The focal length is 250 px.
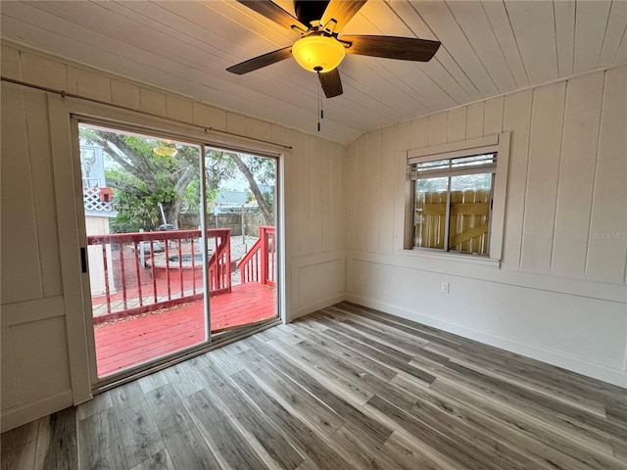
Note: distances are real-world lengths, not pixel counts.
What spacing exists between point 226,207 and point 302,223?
3.16 ft

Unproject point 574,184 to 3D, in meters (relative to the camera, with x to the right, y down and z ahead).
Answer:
(2.24, -0.43, 2.15)

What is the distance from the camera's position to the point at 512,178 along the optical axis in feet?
8.04

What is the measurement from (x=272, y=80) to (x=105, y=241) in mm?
2036

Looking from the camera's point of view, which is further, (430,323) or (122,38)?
(430,323)

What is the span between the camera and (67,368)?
1.82m

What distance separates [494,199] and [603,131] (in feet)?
2.85

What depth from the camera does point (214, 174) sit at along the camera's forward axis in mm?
2676

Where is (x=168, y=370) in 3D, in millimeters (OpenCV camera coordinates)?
(-1292, 1205, 2223)

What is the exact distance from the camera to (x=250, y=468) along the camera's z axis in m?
1.38

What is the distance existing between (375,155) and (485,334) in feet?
8.20

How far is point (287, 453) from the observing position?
147cm

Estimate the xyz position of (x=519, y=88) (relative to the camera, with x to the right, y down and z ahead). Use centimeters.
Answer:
(190, -135, 231)

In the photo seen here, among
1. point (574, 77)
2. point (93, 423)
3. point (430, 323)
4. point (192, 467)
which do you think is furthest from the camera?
point (430, 323)

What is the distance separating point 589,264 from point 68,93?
4.20 metres

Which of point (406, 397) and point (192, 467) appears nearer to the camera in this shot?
point (192, 467)

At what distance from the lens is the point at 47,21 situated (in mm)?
1435

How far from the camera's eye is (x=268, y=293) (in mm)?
3822

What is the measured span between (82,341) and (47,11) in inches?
82.5

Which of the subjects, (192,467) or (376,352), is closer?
(192,467)

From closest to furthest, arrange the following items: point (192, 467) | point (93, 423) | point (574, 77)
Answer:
point (192, 467) < point (93, 423) < point (574, 77)

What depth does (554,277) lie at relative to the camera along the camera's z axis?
7.45 ft

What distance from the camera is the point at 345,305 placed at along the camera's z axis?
12.3 ft
